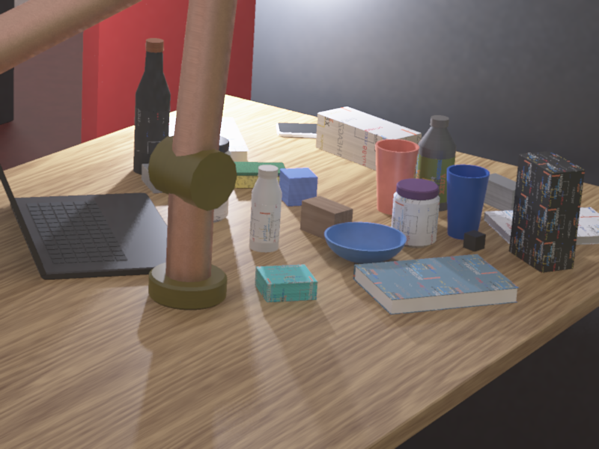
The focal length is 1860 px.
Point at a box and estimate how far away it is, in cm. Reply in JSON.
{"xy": [546, 211], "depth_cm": 282.9}
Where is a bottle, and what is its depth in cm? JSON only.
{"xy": [150, 105], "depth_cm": 314.0}
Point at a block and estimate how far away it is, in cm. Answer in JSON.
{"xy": [474, 240], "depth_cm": 292.5}
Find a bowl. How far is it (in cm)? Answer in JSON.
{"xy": [365, 242], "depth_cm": 291.5}
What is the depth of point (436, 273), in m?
2.767
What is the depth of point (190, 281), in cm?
264.7
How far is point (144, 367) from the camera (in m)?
2.451
